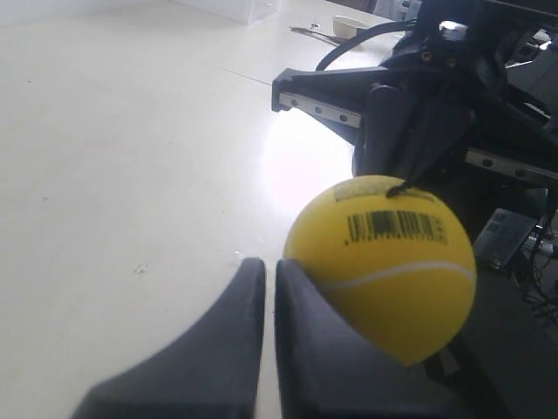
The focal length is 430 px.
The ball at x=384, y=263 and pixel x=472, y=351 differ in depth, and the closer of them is the ball at x=384, y=263.
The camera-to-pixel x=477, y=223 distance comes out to 0.413 meters.
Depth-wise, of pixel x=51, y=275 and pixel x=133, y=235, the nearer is pixel x=51, y=275.
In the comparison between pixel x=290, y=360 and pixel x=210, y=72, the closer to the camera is pixel x=290, y=360.
